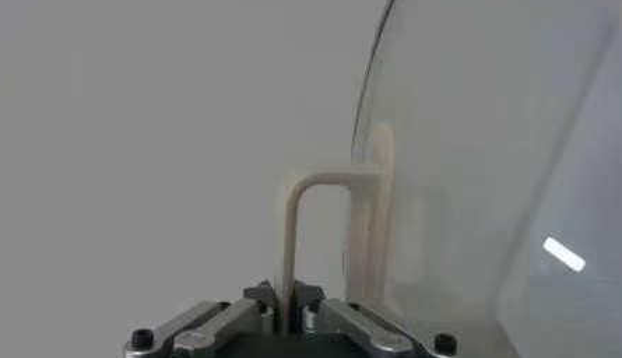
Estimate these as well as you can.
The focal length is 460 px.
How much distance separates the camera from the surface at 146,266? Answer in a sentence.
Its depth is about 23.4 in.
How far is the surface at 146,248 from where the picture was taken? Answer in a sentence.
It's roughly 23.0 in from the lens.
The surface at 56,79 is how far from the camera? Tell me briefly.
19.4 in.
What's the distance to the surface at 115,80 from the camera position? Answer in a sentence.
That's 19.7 in.
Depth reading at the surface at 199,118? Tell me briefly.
20.8 in.
